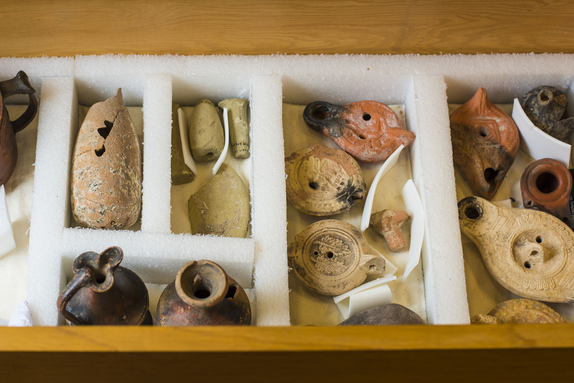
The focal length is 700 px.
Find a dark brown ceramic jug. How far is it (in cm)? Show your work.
Location: (104, 292)
Endpoints: (67, 284), (148, 302)
Apparent size = √((148 − 67)² + (302 − 284)²) = 83 px
Real size ≈ 6.5 cm
Distance = focal length × real size ÷ apparent size = 700 × 6.5 ÷ 83 = 54.8 cm
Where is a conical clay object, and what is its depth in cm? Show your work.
Location: (106, 168)
Endpoints: (105, 228), (118, 89)
Apparent size = √((118 − 105)² + (228 − 89)²) = 140 px
Real size ≈ 12.5 cm
Distance = focal length × real size ÷ apparent size = 700 × 12.5 ÷ 140 = 62.5 cm
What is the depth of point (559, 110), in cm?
69.8
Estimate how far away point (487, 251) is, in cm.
66.1
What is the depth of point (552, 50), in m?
0.712
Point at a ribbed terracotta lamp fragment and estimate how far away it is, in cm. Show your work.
Location: (483, 143)
Endpoints: (478, 88), (490, 198)
Apparent size = √((490 − 478)² + (198 − 88)²) = 111 px
Real size ≈ 11.1 cm
Distance = focal length × real size ÷ apparent size = 700 × 11.1 ÷ 111 = 70.0 cm
